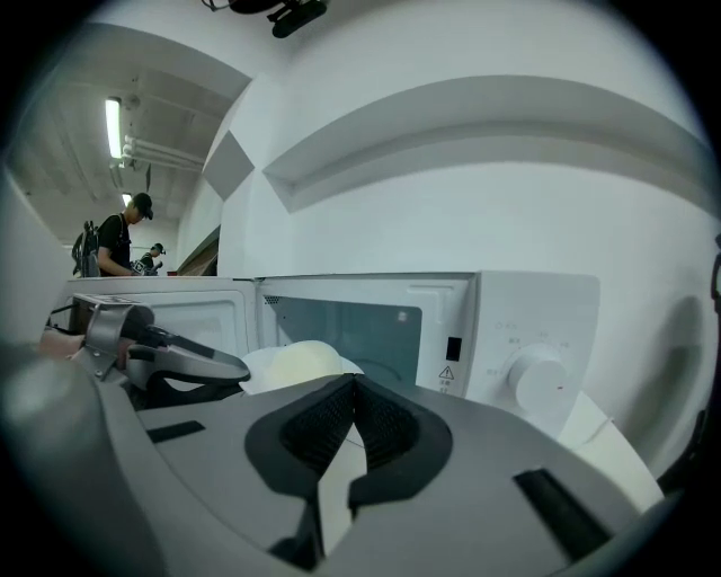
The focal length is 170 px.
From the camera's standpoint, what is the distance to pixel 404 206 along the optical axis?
16.95 inches

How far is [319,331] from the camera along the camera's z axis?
0.444 m

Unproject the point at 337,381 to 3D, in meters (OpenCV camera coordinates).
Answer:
(-0.014, 0.057, 0.095)

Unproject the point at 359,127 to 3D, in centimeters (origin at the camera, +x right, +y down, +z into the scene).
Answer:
(0.0, -46.3, 38.8)

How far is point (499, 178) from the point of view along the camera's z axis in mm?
302

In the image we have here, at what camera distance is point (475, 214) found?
1.122 feet

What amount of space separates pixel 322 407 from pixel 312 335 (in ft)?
1.223

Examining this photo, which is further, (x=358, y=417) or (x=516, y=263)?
(x=516, y=263)

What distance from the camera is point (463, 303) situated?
12.9 cm

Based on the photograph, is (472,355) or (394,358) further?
(394,358)

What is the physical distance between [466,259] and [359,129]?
472mm

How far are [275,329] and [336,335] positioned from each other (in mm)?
207

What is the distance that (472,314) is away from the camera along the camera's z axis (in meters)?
0.115

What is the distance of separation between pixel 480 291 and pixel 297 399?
12.7cm

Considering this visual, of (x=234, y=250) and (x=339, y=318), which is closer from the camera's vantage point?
(x=339, y=318)

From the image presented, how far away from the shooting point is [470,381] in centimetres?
10.4

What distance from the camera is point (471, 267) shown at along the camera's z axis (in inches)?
13.95
